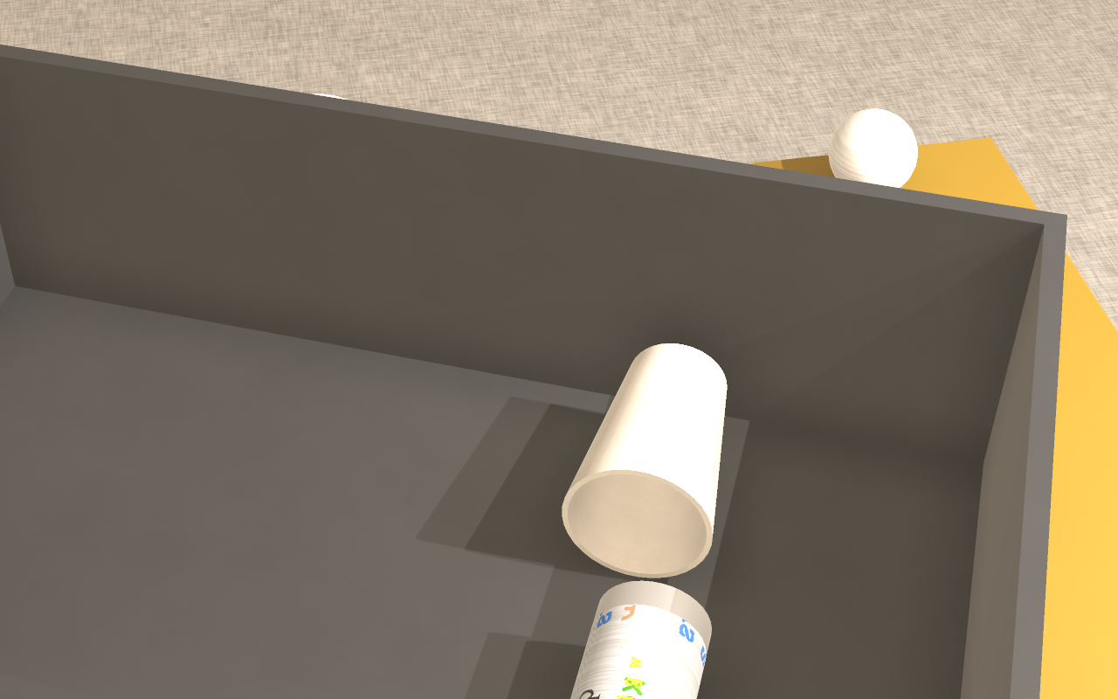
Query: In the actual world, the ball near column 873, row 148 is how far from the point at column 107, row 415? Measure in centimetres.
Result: approximately 49.6 centimetres
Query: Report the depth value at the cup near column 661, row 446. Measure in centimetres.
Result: approximately 89.5 centimetres
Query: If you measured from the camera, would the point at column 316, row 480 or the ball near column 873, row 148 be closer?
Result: the point at column 316, row 480
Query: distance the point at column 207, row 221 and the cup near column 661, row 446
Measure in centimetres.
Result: approximately 30.1 centimetres
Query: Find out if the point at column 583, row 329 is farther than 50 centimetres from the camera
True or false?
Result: true
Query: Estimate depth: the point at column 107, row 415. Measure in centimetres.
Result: approximately 100.9 centimetres
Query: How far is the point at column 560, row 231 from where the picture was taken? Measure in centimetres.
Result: approximately 95.9 centimetres
